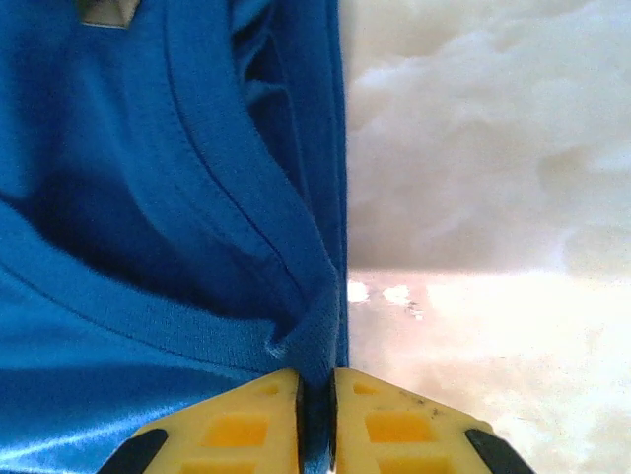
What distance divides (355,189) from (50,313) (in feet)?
0.332

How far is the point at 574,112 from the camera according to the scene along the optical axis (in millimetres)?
99

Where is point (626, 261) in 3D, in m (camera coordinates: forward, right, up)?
(0.112, 0.091, -0.006)

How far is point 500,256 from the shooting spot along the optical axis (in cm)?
11.5

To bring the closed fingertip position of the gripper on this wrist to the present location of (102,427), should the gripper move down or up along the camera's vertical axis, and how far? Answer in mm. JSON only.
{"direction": "down", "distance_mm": 28}

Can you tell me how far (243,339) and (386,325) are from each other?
0.047 m

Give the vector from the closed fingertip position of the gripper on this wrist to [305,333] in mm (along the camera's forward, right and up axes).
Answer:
(6, -3, 12)

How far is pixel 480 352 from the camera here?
5.02 inches

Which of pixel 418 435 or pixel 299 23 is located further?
pixel 299 23

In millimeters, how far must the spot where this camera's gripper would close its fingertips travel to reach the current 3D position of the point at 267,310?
30

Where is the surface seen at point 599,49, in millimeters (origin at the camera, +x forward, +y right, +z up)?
(94, 69, 47)

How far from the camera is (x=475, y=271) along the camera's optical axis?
11.7 centimetres

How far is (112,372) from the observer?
127 mm

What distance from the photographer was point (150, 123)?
4.06 inches

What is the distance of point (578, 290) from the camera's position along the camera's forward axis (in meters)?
0.117

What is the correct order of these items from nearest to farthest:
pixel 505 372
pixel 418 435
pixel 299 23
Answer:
1. pixel 418 435
2. pixel 299 23
3. pixel 505 372

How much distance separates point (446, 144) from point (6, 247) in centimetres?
13.0

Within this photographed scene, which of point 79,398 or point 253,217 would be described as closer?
point 253,217

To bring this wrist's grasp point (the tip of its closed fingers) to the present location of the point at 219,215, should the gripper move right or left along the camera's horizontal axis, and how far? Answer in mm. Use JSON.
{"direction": "left", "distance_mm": 27}

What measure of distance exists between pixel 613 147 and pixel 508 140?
2.7 centimetres

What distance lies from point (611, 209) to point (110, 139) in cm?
14.2

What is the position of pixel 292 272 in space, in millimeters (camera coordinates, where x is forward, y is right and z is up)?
(109, -7, -9)

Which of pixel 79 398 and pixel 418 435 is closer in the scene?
pixel 418 435

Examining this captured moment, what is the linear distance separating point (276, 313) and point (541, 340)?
0.085 metres

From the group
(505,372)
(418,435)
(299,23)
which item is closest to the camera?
(418,435)

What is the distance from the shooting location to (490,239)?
113mm

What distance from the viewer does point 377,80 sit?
0.101m
